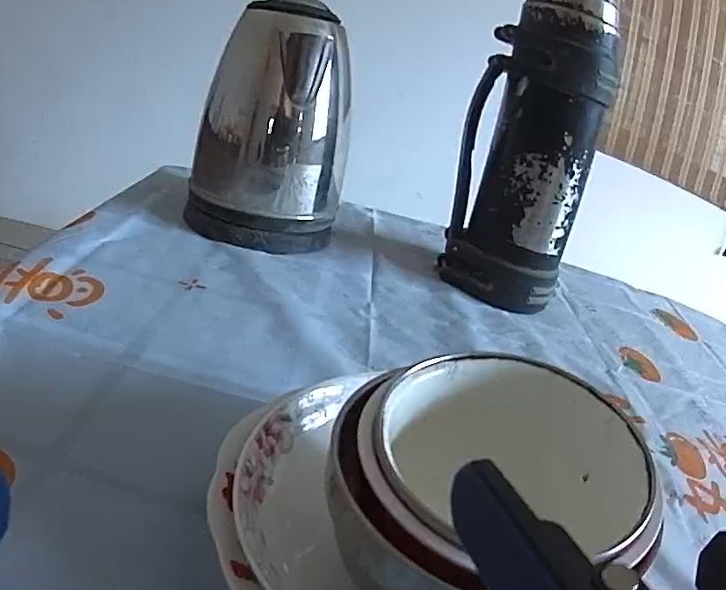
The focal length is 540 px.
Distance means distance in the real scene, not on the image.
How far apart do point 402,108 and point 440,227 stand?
3.600ft

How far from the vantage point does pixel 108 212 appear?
500 millimetres

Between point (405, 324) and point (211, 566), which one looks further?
point (405, 324)

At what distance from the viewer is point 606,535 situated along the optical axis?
14.9cm

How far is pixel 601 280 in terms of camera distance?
2.437 ft

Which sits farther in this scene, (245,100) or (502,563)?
(245,100)

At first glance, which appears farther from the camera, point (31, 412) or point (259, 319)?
point (259, 319)

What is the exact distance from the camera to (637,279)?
189.6 centimetres

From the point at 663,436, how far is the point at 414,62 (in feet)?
4.963

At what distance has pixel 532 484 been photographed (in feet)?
0.635

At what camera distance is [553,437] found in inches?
7.98

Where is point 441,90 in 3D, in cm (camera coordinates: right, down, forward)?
(28.4, -66.2, 167.2)

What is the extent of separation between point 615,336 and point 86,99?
1907 millimetres

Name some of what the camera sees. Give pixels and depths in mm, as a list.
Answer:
- steel electric kettle [274, 123]: 477 mm
- worn black thermos [538, 149]: 480 mm
- steel bowl [384, 556]: 139 mm
- white enamel bowl [516, 450]: 206 mm
- floral bowl [283, 503]: 212 mm
- light tablecloth [85, 378]: 276 mm

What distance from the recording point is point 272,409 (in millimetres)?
241

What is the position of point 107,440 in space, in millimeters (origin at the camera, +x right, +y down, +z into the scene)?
(-125, 74, 240)

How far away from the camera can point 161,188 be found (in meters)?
0.602

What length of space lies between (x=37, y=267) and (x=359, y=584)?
1.143 ft
